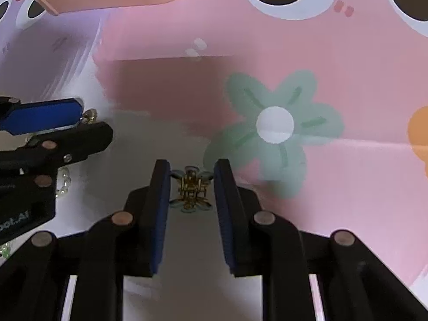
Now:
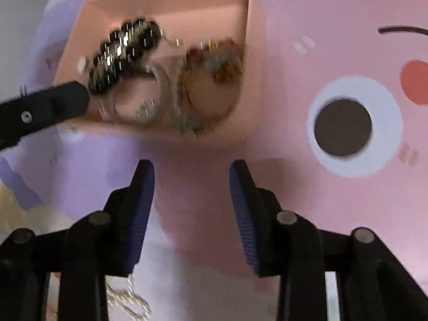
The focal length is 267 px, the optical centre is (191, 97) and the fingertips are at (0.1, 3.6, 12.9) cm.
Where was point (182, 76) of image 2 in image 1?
out of view
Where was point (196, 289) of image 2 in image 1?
[122, 136]
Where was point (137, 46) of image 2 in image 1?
out of view
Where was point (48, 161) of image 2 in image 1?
[0, 51]
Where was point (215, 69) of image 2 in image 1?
out of view
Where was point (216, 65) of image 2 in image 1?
out of view
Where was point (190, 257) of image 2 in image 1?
[119, 102]
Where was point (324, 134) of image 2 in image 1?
out of view
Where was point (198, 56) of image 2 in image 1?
out of view
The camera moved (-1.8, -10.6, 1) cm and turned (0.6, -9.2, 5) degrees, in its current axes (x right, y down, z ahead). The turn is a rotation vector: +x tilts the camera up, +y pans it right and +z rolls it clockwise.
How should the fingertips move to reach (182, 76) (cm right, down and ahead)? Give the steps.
In image 1: out of view, so can't triangulate
Estimated depth ~ 21.5 cm
Right of the camera = (x - centre x) * depth / focal length = (182 - 191) * 21.5 / 267 = -0.7 cm
Down from the camera = (y - centre y) * depth / focal length = (76 - 97) * 21.5 / 267 = -1.7 cm
Offset = (right, down, depth) - fingertips = (-0.7, -1.7, 21.5) - (0.1, 3.6, 12.9) = (-0.8, -5.3, 8.6) cm
If I closed now, would that point be between the fingertips? no
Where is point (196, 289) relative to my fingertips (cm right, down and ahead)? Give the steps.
In image 1: (122, 136)
Lens distortion: too large to triangulate
Estimated depth ~ 15.6 cm
Right of the camera ~ 0.4 cm
Down from the camera ~ 13.8 cm
Offset = (right, down, depth) - fingertips = (0.4, 13.8, 15.6) - (0.1, 3.6, 12.9) = (0.3, 10.2, 2.7) cm
If I closed now, would that point be between the fingertips? no
